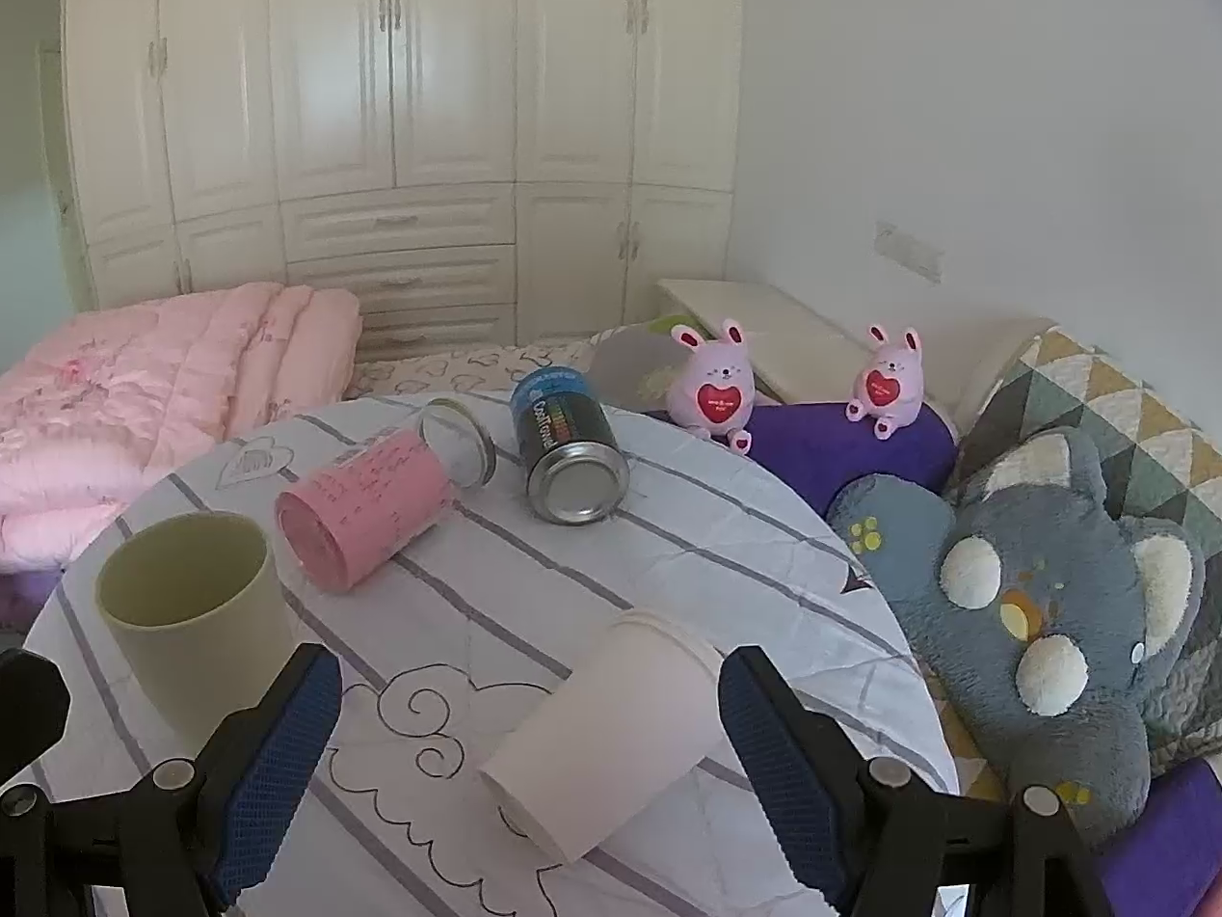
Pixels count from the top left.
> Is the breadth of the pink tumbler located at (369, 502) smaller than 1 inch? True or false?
False
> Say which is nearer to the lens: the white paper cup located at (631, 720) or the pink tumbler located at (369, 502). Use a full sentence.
Depth-wise, of the white paper cup located at (631, 720) and the pink tumbler located at (369, 502), the nearer is the white paper cup.
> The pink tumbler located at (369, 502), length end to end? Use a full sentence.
In real life, the pink tumbler located at (369, 502) is about 5.6 inches long.
